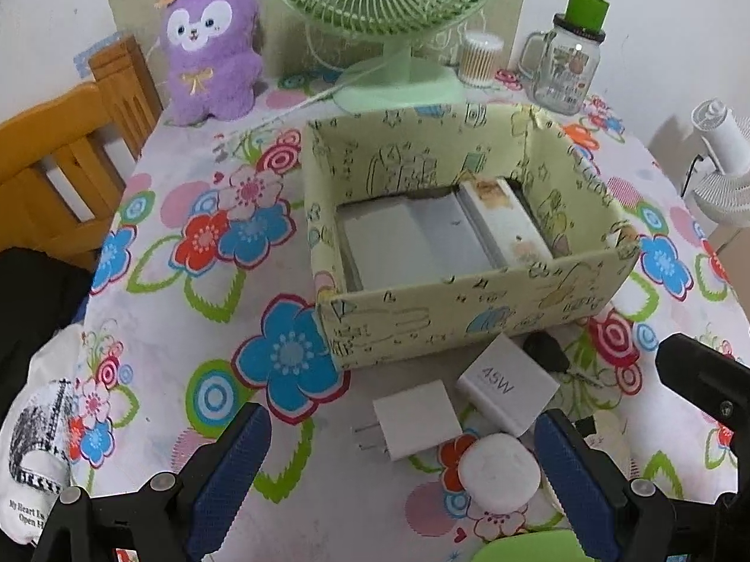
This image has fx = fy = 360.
After flipping this image so top swaps with bottom, is the round white case located at column 500, row 472 on the left or right?
right
Suppose the round white case located at column 500, row 472 moved straight down the image without any sideways drift. Would it end up in the left half of the frame?
no
